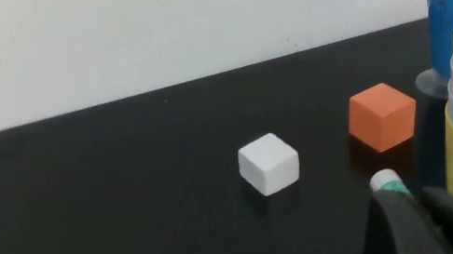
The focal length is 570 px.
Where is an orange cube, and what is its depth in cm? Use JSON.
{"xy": [381, 111], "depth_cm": 47.1}
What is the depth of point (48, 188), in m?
0.50
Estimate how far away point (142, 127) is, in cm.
56.6
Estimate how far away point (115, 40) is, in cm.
58.8
